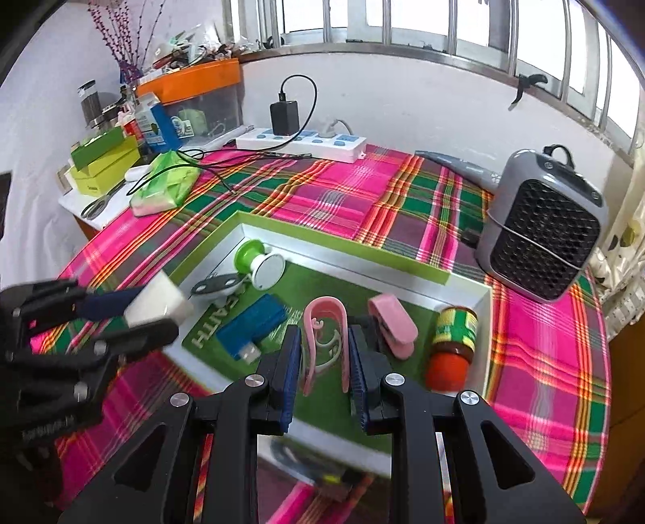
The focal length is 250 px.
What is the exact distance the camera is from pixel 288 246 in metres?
0.232

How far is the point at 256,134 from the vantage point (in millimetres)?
435

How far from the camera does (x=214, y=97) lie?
46.2 cm

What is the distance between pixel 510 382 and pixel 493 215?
14.1 cm

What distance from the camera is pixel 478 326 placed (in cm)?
15.3

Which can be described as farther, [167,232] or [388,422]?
[167,232]

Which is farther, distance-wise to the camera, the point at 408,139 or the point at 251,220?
the point at 408,139

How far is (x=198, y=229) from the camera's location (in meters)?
0.271

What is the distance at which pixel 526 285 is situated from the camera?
0.172 meters

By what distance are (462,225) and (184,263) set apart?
0.990ft

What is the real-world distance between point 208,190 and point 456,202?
0.361m

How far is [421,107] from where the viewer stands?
41.7 centimetres

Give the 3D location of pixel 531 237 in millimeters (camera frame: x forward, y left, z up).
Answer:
(150, -175, 28)

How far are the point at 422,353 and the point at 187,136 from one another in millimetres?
673

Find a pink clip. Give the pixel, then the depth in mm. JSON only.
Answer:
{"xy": [327, 303], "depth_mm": 121}

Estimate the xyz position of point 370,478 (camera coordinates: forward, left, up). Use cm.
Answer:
(10.9, -3.0, -12.6)

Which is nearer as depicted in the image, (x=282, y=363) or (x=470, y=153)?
(x=282, y=363)

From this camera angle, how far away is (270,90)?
51.7 centimetres
